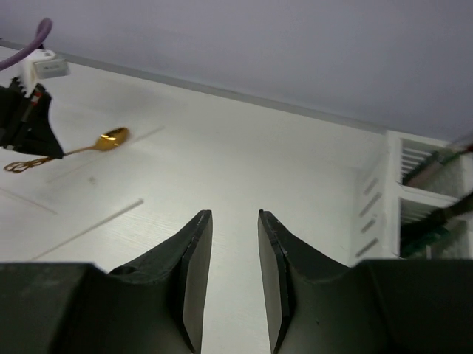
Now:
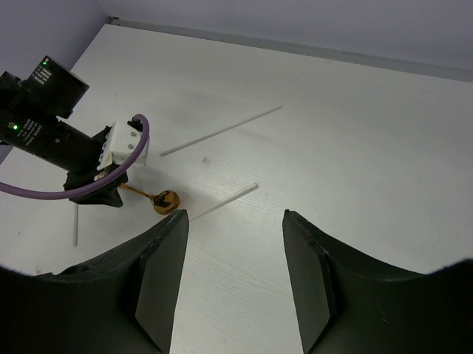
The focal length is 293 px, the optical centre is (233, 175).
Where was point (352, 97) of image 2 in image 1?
[225, 125]
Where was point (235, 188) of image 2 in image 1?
[121, 204]
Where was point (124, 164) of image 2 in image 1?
moved
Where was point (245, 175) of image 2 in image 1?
[131, 192]
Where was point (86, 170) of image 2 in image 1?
moved
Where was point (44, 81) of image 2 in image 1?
moved
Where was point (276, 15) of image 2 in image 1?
[162, 53]
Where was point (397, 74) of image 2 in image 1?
[259, 108]
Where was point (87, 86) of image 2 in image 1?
moved
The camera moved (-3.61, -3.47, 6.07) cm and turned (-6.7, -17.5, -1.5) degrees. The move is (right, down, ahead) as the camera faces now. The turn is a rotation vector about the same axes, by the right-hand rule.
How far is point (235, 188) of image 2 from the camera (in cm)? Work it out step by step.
Match in image 1: (121, 204)
Lens distortion: small
With the camera's turn undone = (121, 204) rotated by (6.7, 17.5, 1.5) degrees = (216, 167)
Parallax in y = 167 - 188 = -21 px
Pixels from centre = 167 - 175 = -8 px
Depth = (focal length * move down - pixels from centre * move ahead) / parallax = (293 * (-3.47) - (-8) * 6.07) / (-21) = (-1016.71 - (-48.56)) / (-21) = -968.15 / (-21) = 46.1 cm
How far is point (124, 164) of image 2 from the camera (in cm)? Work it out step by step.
Match in image 1: it moved, so can't triangulate
Estimated depth: about 34.2 cm
